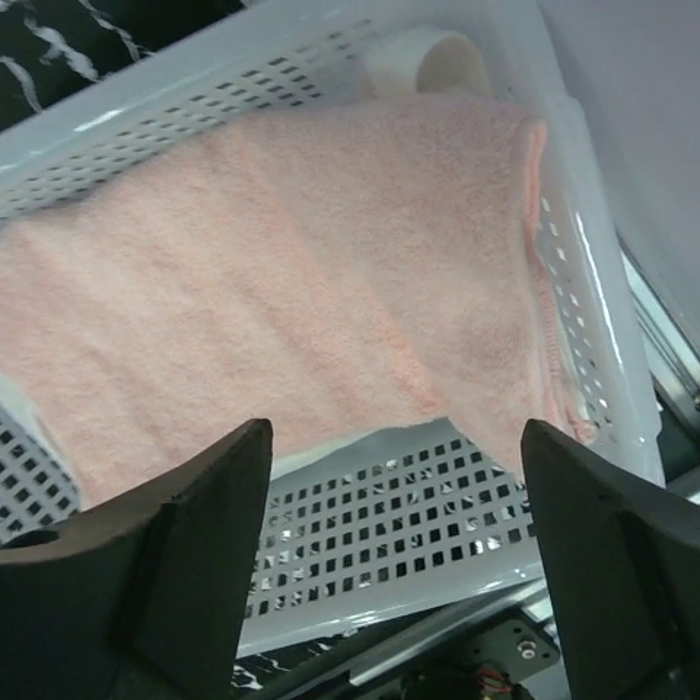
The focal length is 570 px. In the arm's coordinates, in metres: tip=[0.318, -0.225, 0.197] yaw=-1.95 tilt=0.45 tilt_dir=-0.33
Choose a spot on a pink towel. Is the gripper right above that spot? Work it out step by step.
Pink towel: pixel (267, 248)
Spot straight below the gripper: (403, 310)
Gap right in the image ≈ -0.064 m
Gap up in the image ≈ 0.017 m
Image right, in the arm's axes = (cos(yaw), sin(yaw)) = (cos(-1.95), sin(-1.95)) = (-0.370, -0.929)
Image up, in the arm's axes = (-sin(yaw), cos(yaw)) = (0.929, -0.370)
Move = gap right × image right + gap up × image up = -0.064 × (-0.370, -0.929) + 0.017 × (0.929, -0.370) = (0.039, 0.053) m
Target = tip + move = (0.318, -0.225) + (0.039, 0.053) = (0.357, -0.172) m
Distance to move = √(0.039² + 0.053²) = 0.066 m
Lined up (within 0.02 m)? 0.066 ≥ 0.02, so no
